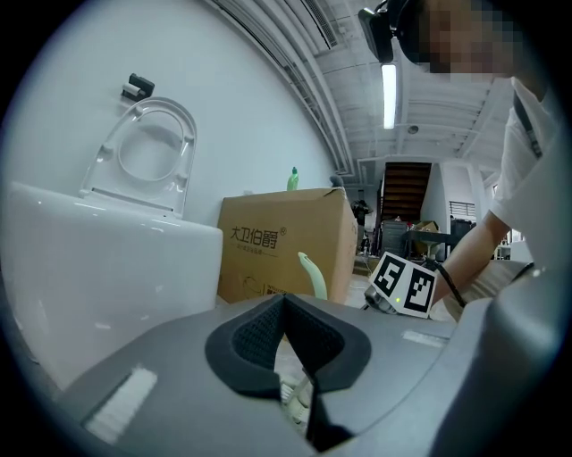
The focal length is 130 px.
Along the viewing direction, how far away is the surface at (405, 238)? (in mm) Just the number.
2047
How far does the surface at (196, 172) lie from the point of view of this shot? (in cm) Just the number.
72.1
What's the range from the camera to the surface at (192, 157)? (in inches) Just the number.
18.4
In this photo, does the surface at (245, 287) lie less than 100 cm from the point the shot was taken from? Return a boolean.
true
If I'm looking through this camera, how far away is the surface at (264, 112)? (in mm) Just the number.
1130
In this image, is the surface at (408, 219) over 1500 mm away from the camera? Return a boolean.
true
